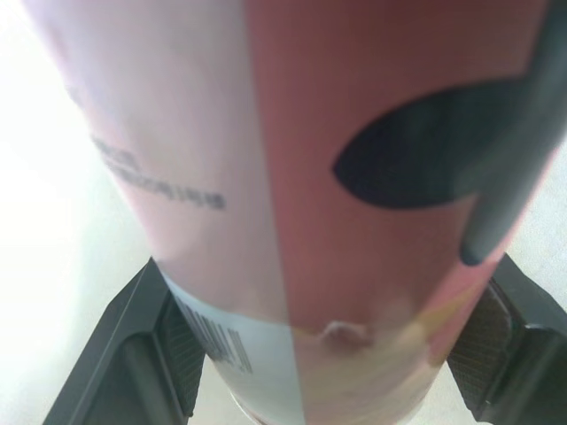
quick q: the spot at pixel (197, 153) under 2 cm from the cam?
no
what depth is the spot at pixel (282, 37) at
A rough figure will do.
3 cm
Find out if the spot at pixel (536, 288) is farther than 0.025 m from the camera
yes
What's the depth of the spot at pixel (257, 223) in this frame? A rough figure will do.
5 cm
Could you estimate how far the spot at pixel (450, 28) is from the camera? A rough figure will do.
3 cm
